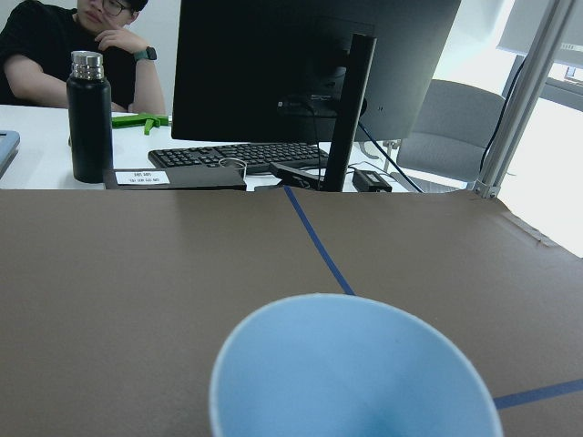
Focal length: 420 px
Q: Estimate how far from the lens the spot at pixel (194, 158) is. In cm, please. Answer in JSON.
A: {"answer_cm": 89.9}
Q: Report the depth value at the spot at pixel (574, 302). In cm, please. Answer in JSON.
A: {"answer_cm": 50.4}
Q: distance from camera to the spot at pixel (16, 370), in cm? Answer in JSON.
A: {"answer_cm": 30.0}
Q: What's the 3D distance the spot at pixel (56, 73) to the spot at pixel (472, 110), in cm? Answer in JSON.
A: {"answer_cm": 164.9}
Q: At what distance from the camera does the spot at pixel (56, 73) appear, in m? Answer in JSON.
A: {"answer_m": 1.210}
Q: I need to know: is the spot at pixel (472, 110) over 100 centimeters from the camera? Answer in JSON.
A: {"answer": true}
